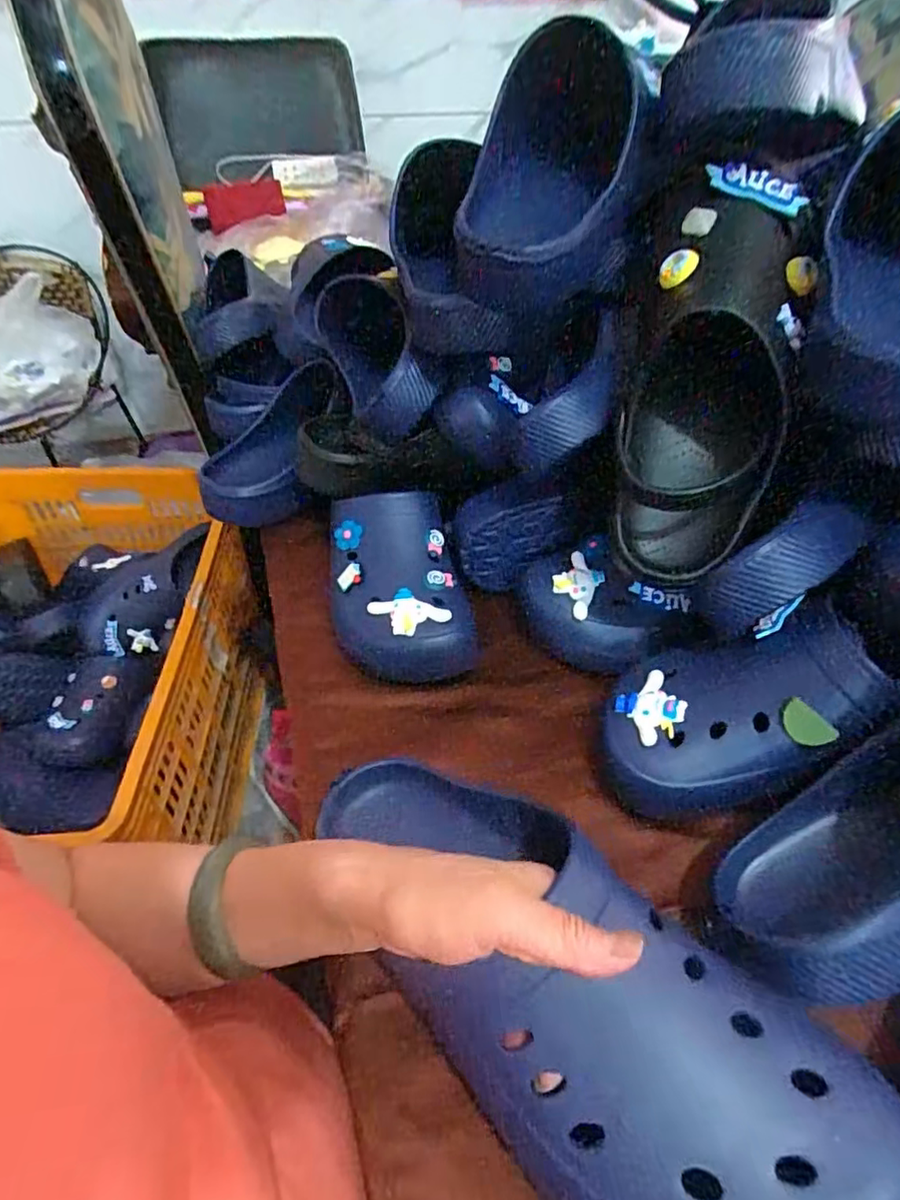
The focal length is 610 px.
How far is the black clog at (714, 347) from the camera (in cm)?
42.1
